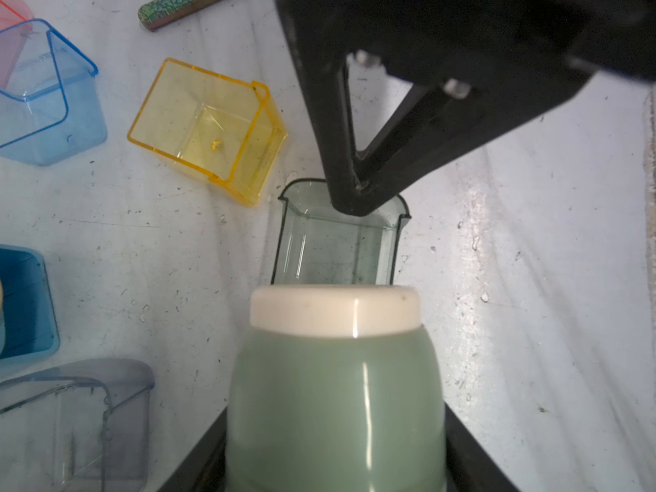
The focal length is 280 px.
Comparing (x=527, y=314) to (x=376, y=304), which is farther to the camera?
(x=527, y=314)

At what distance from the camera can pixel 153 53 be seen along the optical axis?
0.165m

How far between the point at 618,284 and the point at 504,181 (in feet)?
0.229

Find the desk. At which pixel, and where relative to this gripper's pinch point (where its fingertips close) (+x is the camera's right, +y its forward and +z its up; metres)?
[515, 299], offset (0.092, 0.040, 0.027)

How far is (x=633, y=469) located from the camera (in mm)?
123

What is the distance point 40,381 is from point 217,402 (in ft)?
0.311

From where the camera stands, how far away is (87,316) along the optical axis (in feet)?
0.476

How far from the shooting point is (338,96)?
64 mm

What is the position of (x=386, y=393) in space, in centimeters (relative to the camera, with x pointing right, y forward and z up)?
(1.2, 5.5, -2.8)

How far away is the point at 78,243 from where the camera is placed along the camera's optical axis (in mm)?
151

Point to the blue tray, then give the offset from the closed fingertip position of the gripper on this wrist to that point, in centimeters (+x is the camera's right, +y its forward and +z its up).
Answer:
[28,98], offset (-17.8, 6.9, 13.3)

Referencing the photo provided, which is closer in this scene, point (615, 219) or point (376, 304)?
point (376, 304)

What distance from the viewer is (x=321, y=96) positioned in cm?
6.4

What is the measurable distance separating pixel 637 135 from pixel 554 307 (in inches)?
3.77

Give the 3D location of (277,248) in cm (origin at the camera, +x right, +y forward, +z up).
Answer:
(-2.6, 14.5, -0.1)

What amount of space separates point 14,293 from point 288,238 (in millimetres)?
144

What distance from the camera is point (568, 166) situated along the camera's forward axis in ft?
0.467

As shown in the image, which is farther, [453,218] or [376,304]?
[453,218]

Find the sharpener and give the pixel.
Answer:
(336, 383)

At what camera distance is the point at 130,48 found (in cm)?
16.6
